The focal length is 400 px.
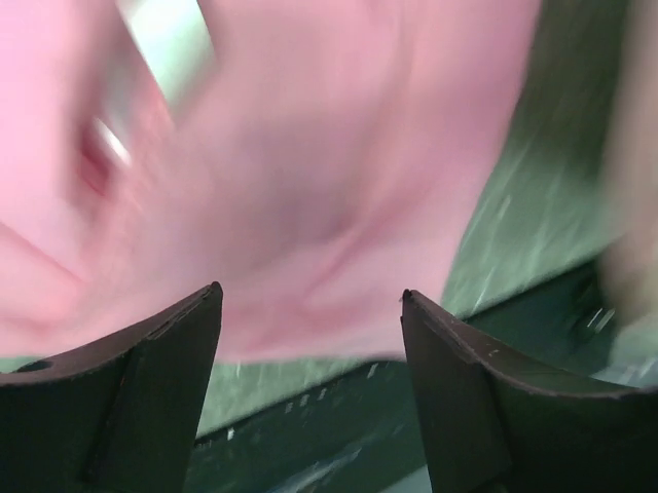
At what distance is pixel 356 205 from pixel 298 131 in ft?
0.196

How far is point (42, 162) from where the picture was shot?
16.6 cm

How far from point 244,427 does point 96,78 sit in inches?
8.64

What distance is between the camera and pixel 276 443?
0.279m

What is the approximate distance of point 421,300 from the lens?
12.9cm

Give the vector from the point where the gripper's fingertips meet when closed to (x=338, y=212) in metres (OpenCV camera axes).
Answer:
(0.013, -0.040, 0.091)

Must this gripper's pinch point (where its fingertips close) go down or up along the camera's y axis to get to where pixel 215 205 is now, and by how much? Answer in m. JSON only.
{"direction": "up", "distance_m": 0.039}

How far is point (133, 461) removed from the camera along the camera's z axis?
3.30 inches

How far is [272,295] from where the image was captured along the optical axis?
250 millimetres

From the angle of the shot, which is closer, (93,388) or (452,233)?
(93,388)

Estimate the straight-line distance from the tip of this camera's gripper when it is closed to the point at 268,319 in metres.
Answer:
0.112

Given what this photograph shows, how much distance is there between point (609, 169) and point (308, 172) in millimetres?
262

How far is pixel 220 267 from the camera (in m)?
0.219

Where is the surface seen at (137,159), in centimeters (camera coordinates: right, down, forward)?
(-8.6, -4.1, 18.1)

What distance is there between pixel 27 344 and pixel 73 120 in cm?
10.8

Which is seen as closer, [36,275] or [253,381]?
[36,275]

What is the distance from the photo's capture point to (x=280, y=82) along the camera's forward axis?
191 mm

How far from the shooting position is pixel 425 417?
11.5 cm

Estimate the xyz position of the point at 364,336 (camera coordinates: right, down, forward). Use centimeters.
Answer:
(2.6, 6.2, 28.4)

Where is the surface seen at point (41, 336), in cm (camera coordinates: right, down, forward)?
(-13.7, 4.2, 19.0)

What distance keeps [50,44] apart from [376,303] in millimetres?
222

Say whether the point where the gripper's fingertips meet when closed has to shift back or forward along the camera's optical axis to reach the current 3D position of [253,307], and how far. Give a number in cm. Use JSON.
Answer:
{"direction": "forward", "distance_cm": 9.8}

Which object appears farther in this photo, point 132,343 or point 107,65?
point 107,65

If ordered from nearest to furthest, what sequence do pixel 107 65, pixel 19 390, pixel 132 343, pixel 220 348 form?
1. pixel 19 390
2. pixel 132 343
3. pixel 107 65
4. pixel 220 348

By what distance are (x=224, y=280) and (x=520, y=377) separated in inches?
7.08

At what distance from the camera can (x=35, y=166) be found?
165 mm

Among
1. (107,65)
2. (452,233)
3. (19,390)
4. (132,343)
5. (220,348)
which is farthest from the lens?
(452,233)
